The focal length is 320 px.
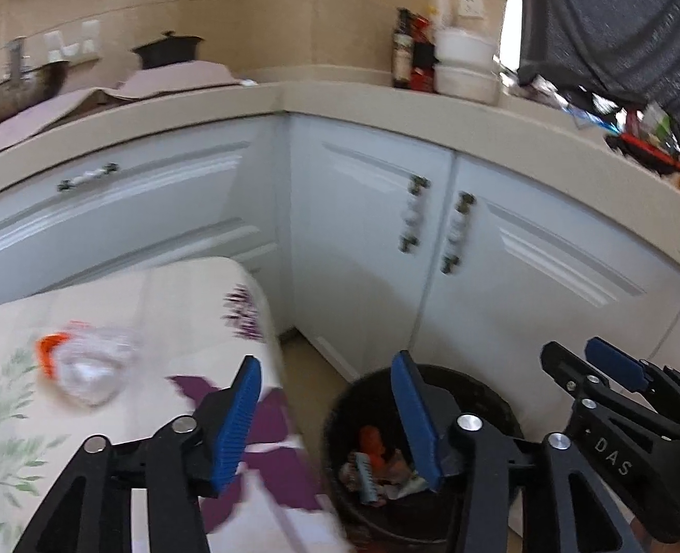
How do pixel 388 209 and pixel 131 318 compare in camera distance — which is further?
pixel 388 209

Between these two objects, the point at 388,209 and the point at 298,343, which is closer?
the point at 388,209

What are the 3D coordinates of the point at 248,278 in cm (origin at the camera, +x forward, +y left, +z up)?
(31.8, 9.5, -0.2)

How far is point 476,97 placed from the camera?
2.161 feet

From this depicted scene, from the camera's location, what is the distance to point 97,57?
0.588m

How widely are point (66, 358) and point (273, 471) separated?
16.3cm

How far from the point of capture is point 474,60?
0.602 m

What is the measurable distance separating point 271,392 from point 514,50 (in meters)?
1.062

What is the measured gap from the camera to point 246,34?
796 millimetres

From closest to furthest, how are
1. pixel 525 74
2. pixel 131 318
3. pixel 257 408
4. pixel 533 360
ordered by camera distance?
1. pixel 257 408
2. pixel 131 318
3. pixel 533 360
4. pixel 525 74

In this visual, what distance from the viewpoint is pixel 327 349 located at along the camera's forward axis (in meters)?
0.842

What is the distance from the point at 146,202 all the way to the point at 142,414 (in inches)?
18.27

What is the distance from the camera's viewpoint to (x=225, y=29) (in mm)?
812

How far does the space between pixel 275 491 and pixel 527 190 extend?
1.210 ft

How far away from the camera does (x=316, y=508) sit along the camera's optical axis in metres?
0.139

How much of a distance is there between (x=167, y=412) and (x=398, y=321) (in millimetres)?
454

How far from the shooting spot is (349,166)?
53.1cm

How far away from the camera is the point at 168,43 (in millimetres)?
538

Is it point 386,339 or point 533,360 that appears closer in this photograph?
point 533,360

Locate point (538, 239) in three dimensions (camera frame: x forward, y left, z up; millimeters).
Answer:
(320, -234, 44)

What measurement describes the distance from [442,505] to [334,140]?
0.624 meters

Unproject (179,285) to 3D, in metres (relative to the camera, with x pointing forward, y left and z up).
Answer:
(0.293, 0.162, -0.008)

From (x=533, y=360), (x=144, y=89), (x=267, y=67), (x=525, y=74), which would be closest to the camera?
(x=533, y=360)
